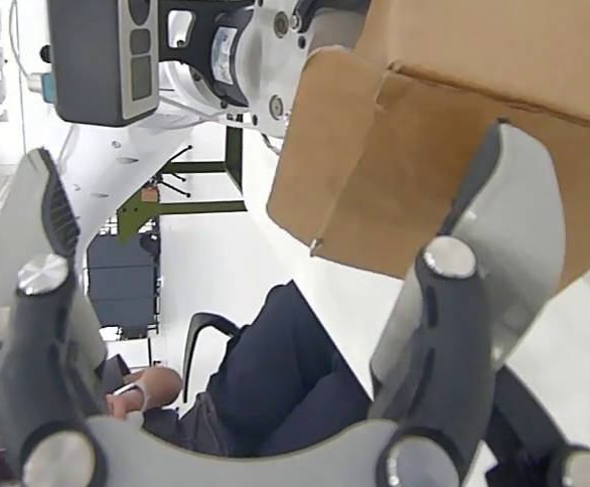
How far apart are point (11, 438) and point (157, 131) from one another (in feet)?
0.977

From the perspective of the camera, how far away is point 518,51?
4.56 inches

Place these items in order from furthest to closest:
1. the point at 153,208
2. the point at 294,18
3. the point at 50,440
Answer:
the point at 153,208, the point at 294,18, the point at 50,440

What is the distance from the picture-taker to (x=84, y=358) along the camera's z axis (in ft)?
0.256

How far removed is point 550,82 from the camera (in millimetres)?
112

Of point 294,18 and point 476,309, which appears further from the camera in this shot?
point 294,18

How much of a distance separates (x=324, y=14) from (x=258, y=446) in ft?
2.573

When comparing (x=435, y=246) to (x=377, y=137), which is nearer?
(x=435, y=246)

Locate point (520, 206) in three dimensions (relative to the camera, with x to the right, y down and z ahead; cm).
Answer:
(4.0, -0.7, 8.9)

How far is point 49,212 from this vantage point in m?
0.099

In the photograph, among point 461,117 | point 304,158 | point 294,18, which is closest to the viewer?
point 461,117

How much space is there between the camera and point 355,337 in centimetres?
40.1

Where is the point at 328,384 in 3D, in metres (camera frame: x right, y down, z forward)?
(0.039, 0.183, 0.685)

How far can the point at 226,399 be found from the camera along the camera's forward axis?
0.877m

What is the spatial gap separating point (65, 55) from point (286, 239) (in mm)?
393

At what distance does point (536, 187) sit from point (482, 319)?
28 mm

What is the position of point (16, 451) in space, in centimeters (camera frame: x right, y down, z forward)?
(-3.6, 2.7, 6.5)

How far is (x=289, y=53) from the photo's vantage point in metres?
0.206

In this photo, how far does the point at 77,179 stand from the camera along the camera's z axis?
1.162 feet

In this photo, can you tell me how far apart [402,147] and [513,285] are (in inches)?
1.79

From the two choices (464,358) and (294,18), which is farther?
(294,18)

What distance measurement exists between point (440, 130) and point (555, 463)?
68mm

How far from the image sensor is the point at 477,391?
75 millimetres
